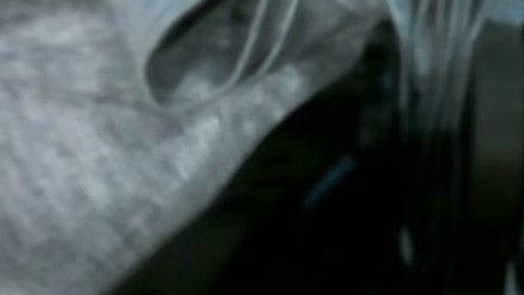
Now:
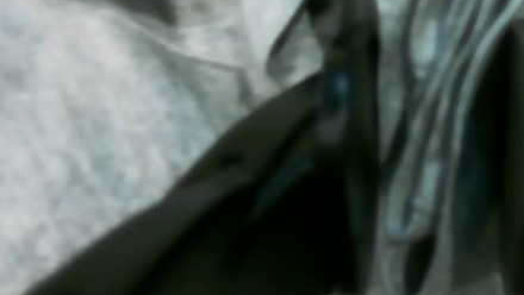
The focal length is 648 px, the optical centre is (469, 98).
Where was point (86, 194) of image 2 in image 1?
hidden
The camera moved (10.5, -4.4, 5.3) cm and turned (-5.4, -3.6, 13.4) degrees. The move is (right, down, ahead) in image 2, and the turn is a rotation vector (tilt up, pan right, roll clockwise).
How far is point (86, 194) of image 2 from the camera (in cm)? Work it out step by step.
In image 1: hidden, so can't triangulate
Estimated depth ~ 13.1 cm
